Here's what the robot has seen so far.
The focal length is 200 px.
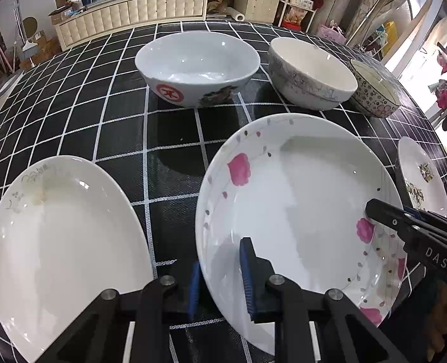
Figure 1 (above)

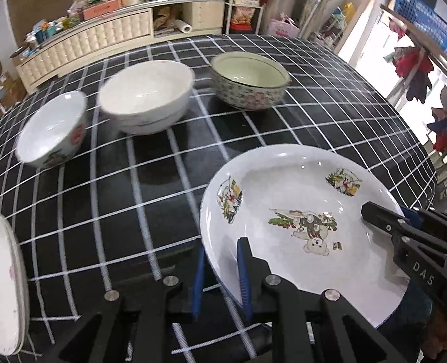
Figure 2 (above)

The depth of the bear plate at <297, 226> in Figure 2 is 156 mm.
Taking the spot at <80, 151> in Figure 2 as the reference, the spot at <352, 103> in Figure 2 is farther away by 120 mm.
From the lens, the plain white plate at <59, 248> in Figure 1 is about 103 mm away.
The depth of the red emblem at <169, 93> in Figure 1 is 135 mm.
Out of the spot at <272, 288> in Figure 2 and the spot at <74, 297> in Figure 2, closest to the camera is the spot at <272, 288> in Figure 2.
